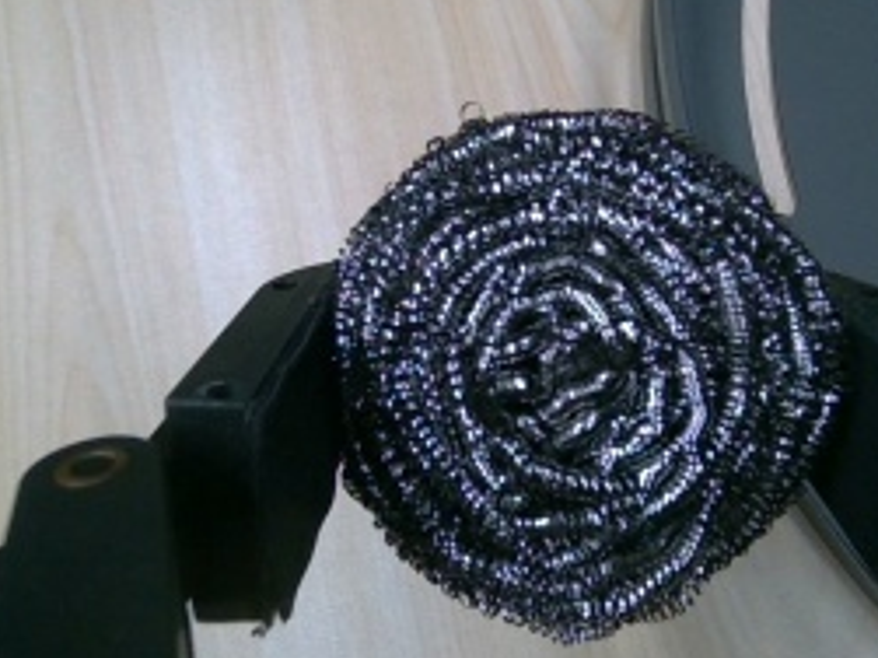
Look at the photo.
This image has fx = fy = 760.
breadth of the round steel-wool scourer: 4.7 cm
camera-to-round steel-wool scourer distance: 6.6 cm
